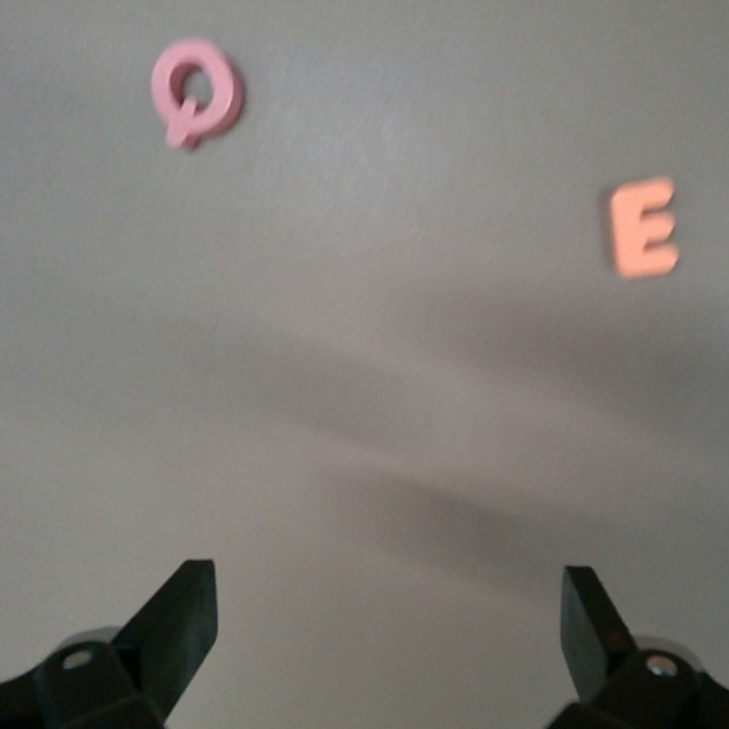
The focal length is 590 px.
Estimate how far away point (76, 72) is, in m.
0.23
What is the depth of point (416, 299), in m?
0.23
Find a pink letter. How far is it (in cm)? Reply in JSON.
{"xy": [190, 122], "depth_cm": 22.3}
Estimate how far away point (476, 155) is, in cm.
22.0
